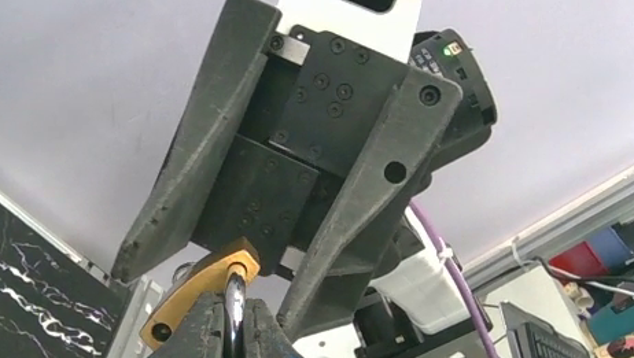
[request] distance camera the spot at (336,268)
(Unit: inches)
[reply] 8.4 in
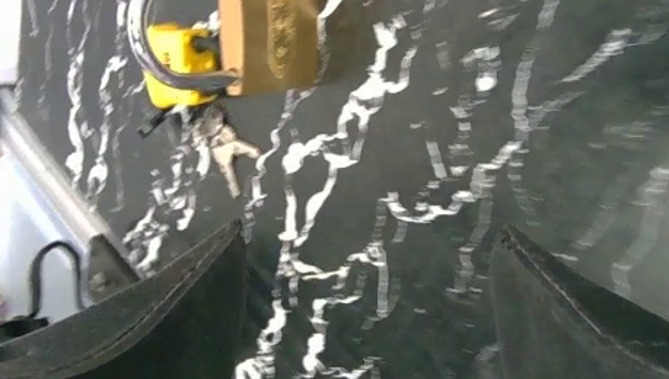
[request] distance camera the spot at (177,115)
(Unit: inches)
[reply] 17.0 in
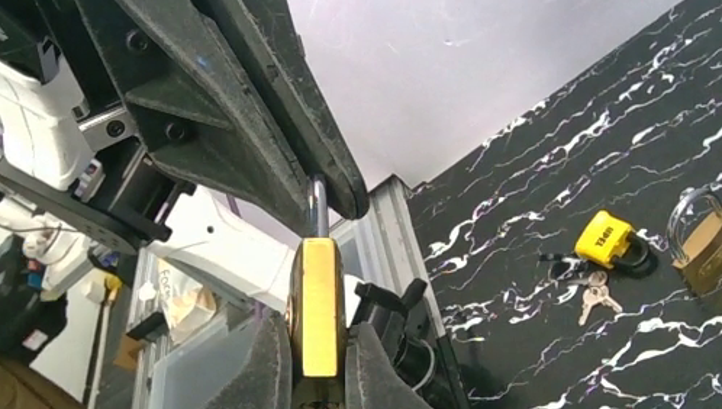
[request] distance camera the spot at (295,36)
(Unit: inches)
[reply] 6.3 in
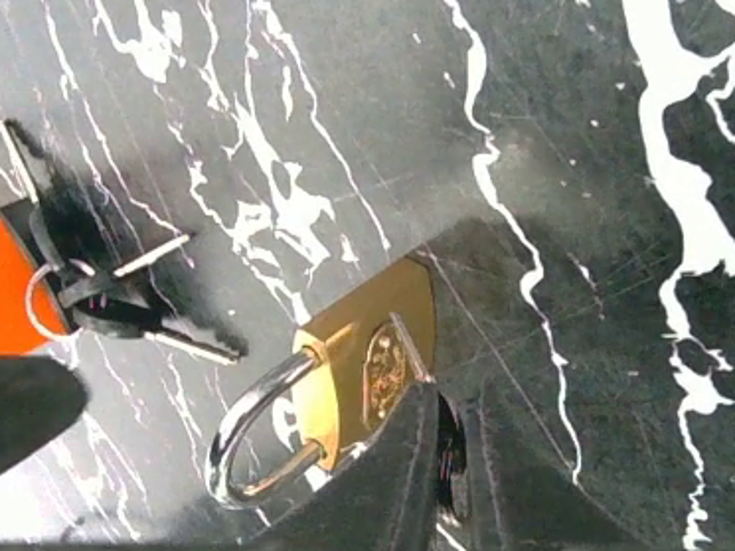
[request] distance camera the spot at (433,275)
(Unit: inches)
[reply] 7.0 in
